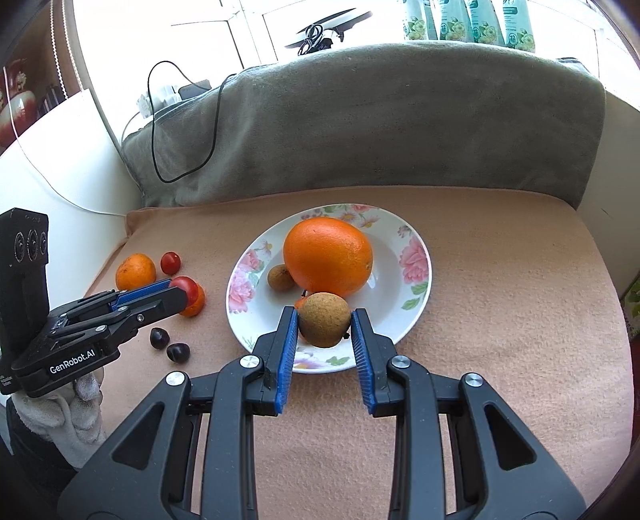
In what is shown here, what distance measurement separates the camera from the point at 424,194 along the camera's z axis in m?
0.27

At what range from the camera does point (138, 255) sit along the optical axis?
0.960 feet

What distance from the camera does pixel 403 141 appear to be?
0.790ft

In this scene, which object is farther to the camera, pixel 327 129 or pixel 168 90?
pixel 168 90

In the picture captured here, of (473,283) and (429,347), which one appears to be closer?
(429,347)

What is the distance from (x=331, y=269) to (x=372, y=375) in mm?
106

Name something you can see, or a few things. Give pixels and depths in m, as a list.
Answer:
- plate (408, 280): 0.184 m

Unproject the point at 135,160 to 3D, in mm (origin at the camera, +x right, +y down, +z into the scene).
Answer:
(-396, -197, 384)

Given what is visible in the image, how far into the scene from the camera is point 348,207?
25.6 centimetres

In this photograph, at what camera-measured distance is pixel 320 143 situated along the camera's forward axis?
0.26 metres

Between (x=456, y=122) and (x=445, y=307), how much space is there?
187mm

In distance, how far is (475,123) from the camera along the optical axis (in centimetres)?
19.5

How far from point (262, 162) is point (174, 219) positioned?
0.841 ft

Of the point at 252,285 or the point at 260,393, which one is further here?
the point at 252,285

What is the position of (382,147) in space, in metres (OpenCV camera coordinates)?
(0.069, -0.119, 0.253)

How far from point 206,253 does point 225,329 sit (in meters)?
0.14

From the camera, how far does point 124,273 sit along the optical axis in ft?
0.87

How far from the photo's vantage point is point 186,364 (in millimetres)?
198
